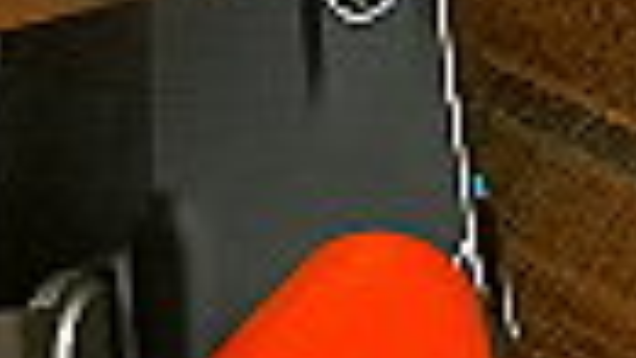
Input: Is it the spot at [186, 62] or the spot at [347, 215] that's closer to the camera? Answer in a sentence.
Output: That's the spot at [347, 215].
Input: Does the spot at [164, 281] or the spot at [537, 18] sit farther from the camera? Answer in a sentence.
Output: The spot at [537, 18] is further away.
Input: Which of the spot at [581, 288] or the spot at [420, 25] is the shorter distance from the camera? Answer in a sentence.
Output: The spot at [420, 25] is closest.
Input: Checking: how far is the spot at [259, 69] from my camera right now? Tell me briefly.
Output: Approximately 0.505 m.
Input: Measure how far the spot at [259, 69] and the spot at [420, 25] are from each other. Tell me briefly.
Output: Estimated: 0.122 m.
